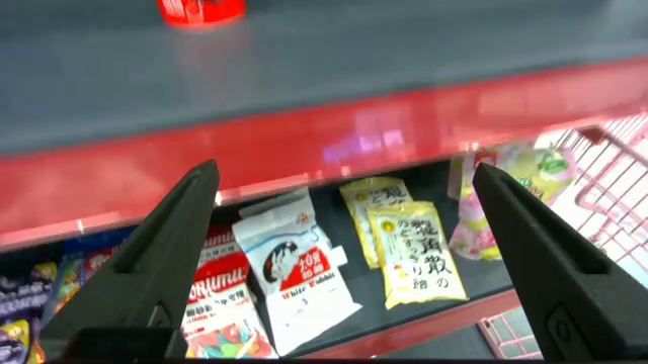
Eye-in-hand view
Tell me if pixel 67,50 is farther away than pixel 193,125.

Yes

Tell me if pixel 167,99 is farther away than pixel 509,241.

Yes

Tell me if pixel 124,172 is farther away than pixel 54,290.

No

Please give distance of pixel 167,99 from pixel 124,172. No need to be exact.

2 in

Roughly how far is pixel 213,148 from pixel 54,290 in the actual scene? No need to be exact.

20 in

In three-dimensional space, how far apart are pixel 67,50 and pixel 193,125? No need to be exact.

6 in

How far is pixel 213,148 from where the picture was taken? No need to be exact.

7 in

